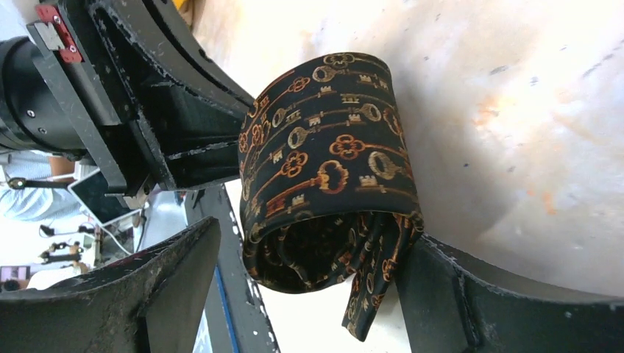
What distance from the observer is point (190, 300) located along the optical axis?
0.363 ft

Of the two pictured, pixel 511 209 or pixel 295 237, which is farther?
pixel 295 237

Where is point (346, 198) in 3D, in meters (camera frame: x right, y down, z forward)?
(0.010, 0.006, 0.097)

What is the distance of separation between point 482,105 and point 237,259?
0.805 ft

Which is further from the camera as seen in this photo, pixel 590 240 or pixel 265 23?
pixel 265 23

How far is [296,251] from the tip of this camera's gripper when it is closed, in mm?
14

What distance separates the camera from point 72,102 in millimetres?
132

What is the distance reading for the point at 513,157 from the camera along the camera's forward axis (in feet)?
0.362

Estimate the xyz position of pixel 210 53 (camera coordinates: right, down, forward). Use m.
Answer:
(-0.135, -0.166, 0.420)

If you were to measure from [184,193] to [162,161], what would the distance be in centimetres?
31.6

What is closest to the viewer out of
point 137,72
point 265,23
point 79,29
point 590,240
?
point 590,240

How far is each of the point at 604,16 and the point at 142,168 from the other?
0.643ft

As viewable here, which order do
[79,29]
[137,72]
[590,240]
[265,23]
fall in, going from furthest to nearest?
[265,23]
[137,72]
[79,29]
[590,240]

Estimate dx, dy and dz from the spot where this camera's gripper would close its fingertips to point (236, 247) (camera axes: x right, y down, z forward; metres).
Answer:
(-0.068, 0.045, 0.153)

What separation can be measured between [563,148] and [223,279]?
302mm

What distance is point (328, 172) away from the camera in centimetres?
10.2

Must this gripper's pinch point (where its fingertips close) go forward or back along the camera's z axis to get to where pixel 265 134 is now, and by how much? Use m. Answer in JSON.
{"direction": "back", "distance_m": 0.024}

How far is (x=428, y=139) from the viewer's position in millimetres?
139

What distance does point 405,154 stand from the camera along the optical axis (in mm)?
118

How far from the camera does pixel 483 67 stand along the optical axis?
0.121 m

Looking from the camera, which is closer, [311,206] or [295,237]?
[311,206]

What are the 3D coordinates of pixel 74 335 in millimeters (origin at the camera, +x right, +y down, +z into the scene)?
(-43, 28, 57)

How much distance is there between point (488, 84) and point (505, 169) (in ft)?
0.109

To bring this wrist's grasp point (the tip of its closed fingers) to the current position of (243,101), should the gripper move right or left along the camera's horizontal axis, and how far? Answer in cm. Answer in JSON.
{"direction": "left", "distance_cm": 3.3}

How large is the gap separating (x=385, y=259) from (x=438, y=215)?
30 millimetres

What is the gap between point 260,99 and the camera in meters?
0.138

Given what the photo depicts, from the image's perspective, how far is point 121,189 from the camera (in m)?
0.160
